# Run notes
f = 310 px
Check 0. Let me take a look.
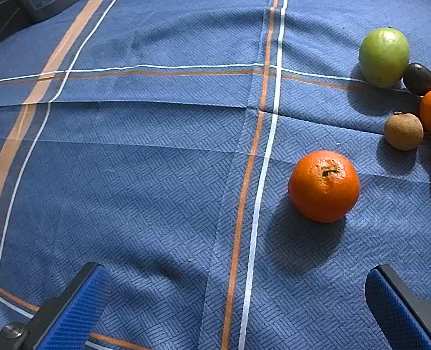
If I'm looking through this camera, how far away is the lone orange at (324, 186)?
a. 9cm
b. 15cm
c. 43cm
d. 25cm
b

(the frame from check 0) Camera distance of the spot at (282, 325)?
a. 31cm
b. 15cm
b

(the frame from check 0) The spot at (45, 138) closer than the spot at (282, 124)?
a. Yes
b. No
b

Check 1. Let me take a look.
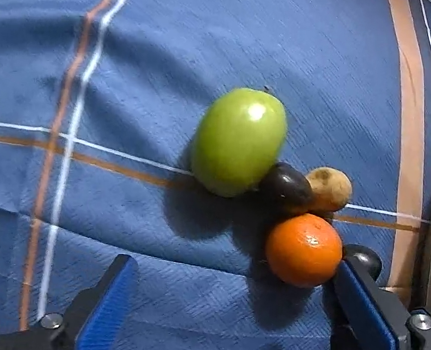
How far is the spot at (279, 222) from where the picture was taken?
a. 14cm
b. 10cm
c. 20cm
a

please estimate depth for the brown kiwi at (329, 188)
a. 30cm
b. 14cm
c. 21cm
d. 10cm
b

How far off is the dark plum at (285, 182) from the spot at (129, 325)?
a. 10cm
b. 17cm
a

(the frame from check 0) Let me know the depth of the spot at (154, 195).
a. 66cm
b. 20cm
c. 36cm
b

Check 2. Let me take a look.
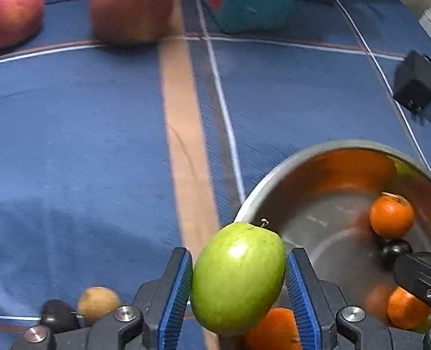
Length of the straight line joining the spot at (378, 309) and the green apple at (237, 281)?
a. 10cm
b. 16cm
b

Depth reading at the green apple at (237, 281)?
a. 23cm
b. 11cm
b

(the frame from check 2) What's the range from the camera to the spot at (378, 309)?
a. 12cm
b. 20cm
b

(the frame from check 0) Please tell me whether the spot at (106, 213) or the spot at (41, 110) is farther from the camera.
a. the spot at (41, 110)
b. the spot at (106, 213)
a

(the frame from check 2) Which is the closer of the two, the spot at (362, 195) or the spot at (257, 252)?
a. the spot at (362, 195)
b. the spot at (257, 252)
b

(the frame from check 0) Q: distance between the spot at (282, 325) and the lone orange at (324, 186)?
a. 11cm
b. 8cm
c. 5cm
b

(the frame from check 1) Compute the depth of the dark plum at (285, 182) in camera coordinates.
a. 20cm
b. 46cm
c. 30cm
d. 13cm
d

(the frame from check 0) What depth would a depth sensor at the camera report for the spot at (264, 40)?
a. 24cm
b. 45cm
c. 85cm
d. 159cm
a

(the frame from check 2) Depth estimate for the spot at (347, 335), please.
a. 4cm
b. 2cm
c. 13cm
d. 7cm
d

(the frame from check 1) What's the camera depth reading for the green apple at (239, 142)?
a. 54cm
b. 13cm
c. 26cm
b

